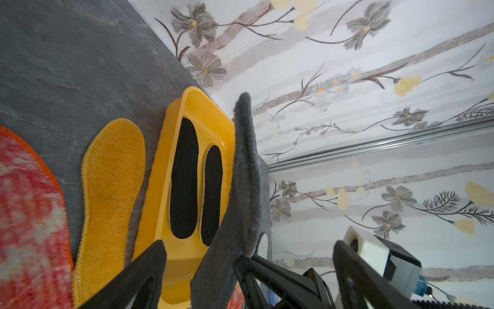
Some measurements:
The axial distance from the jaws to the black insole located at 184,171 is 9.1 in.
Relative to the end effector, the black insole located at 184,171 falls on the left.
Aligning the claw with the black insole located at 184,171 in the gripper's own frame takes 5.3 in to the left and 4.0 in down.
